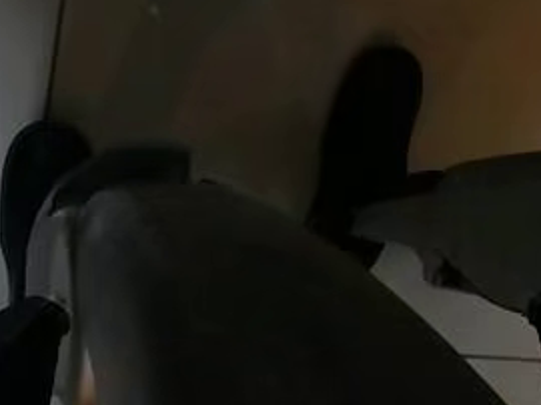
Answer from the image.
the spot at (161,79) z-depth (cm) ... 58.0
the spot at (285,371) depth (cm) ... 14.1
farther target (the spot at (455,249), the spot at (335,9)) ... spot at (335,9)
